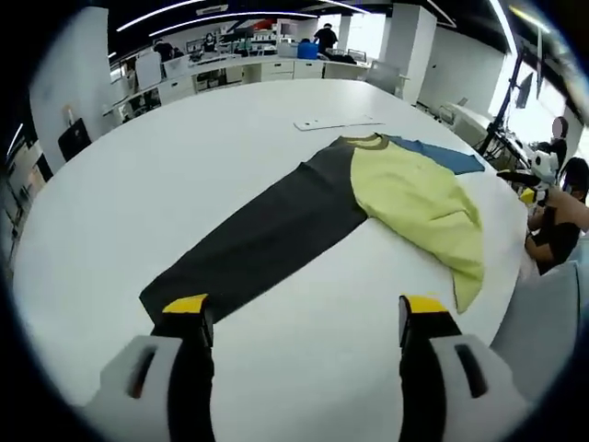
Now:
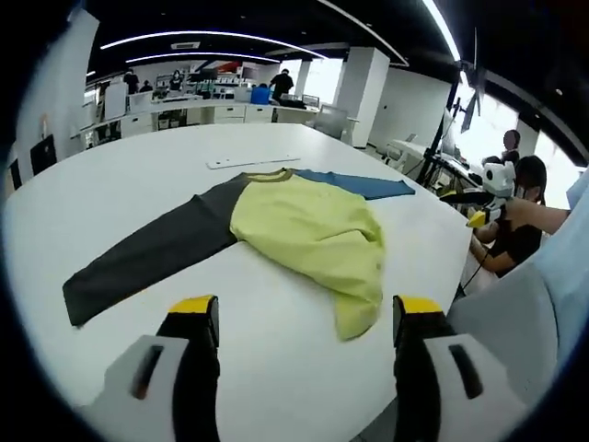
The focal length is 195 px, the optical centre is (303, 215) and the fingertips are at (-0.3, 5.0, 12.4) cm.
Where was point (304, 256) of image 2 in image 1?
[431, 236]
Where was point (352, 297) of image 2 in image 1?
[468, 276]
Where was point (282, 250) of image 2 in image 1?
[412, 229]
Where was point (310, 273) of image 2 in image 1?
[438, 252]
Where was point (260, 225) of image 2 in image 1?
[384, 200]
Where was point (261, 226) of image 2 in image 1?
[385, 202]
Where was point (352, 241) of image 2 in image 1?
[463, 223]
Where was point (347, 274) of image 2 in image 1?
[468, 256]
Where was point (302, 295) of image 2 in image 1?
[432, 272]
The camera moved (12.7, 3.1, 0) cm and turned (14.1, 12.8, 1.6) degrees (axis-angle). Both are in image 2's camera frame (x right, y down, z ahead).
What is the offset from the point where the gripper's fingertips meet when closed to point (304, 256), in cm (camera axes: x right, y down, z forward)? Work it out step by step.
Match in image 1: (431, 236)
Lens distortion: too large to triangulate
Depth ≈ 24.1 cm
Right of the camera = (x − centre x) × depth ÷ focal length = (304 − 303) × 24.1 ÷ 195 = 0.1 cm
Down from the camera = (y − centre y) × depth ÷ focal length = (256 − 215) × 24.1 ÷ 195 = 5.1 cm
Offset = (right, down, depth) − fingertips = (0.1, 5.1, 24.1) − (-0.3, 5.0, 12.4) = (0.4, 0.1, 11.7) cm
Between the fingers? no
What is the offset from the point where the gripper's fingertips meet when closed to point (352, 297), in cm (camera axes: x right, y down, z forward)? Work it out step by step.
Match in image 1: (468, 276)
Lens distortion: too large to triangulate
Depth ≈ 20.9 cm
Right of the camera ≈ 5.7 cm
Down from the camera ≈ 9.6 cm
Offset = (right, down, depth) − fingertips = (5.7, 9.6, 20.9) − (-0.3, 5.0, 12.4) = (6.0, 4.6, 8.5) cm
Between the fingers? no
